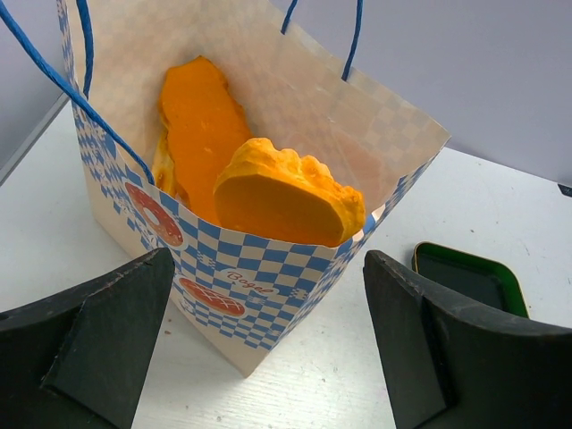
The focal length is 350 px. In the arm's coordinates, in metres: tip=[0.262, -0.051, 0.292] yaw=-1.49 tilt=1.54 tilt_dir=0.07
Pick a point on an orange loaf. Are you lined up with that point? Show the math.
Orange loaf: at (274, 194)
Spot straight below the gripper: (198, 390)
Offset right in the image ≈ 0.000 m
Offset up in the image ≈ 0.024 m
Image right, in the arm's axes = (cos(yaw), sin(yaw)) = (cos(-1.49), sin(-1.49)) = (0.081, -0.997)
Image up, in the arm's axes = (-sin(yaw), cos(yaw)) = (0.997, 0.081)
Move = offset right × image right + offset up × image up = 0.000 × (0.081, -0.997) + 0.024 × (0.997, 0.081) = (0.024, 0.002) m
Goal = tip + move = (0.262, -0.051) + (0.024, 0.002) = (0.286, -0.049) m
Length of the move = √(0.024² + 0.002²) = 0.024 m
Lined up (within 0.02 m)? 0.024 ≥ 0.02, so no
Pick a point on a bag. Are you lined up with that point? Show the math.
Bag: at (245, 288)
Spot straight below the gripper: (198, 390)
Offset right in the image ≈ 0.005 m
Offset up in the image ≈ 0.019 m
Image right, in the arm's axes = (cos(yaw), sin(yaw)) = (cos(-1.49), sin(-1.49)) = (0.081, -0.997)
Image up, in the arm's axes = (-sin(yaw), cos(yaw)) = (0.997, 0.081)
Move = offset right × image right + offset up × image up = 0.005 × (0.081, -0.997) + 0.019 × (0.997, 0.081) = (0.019, -0.003) m
Goal = tip + move = (0.262, -0.051) + (0.019, -0.003) = (0.281, -0.054) m
Length of the move = √(0.019² + (-0.003)²) = 0.019 m
Lined up (within 0.02 m)? 0.019 < 0.02, so yes
